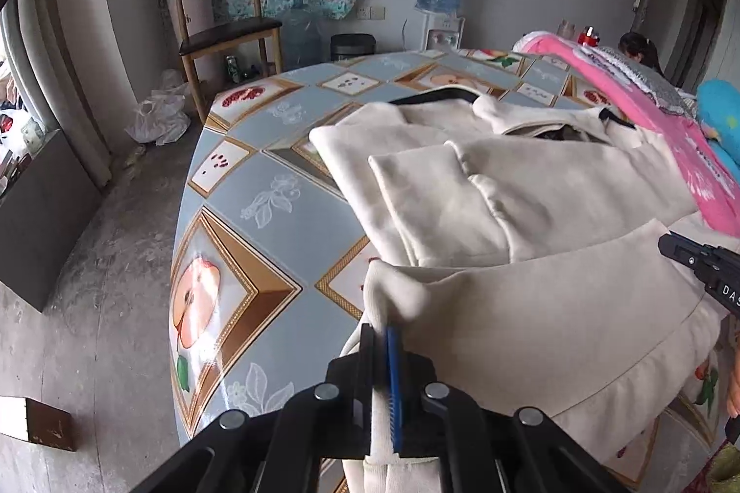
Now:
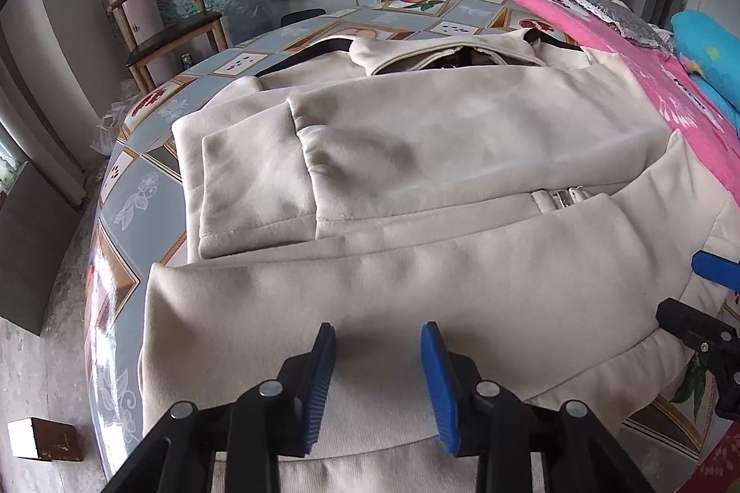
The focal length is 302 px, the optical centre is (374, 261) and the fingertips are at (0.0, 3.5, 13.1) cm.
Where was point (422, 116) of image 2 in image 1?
[543, 180]
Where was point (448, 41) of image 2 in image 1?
[553, 116]
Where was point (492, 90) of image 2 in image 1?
[582, 163]
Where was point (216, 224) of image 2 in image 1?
[434, 247]
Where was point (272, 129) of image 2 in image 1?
[444, 167]
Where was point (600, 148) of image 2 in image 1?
[654, 220]
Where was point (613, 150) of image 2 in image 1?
[663, 223]
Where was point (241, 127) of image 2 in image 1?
[409, 156]
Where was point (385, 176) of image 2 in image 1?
[540, 229]
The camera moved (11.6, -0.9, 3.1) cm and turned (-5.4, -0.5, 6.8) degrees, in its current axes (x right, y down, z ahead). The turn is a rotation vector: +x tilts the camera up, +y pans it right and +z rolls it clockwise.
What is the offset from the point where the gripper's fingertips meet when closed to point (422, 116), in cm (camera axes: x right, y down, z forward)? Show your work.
Same point in image 1: (543, 180)
Lens distortion: too large to triangulate
Depth ≈ 20.3 cm
Right of the camera ≈ 3.5 cm
Down from the camera ≈ -10.7 cm
Offset = (right, down, depth) − fingertips = (3.5, -10.7, 20.3) − (0.0, 3.5, 13.1) = (3.5, -14.2, 7.2) cm
Would the fingertips close on that exact spot? no
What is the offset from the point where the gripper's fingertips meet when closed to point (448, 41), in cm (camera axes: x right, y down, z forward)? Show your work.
Same point in image 1: (553, 116)
Lens distortion: too large to triangulate
Depth ≈ 21.8 cm
Right of the camera ≈ 6.8 cm
Down from the camera ≈ -20.3 cm
Offset = (right, down, depth) − fingertips = (6.8, -20.3, 21.8) − (0.0, 3.5, 13.1) = (6.8, -23.8, 8.7) cm
Would the fingertips close on that exact spot? no
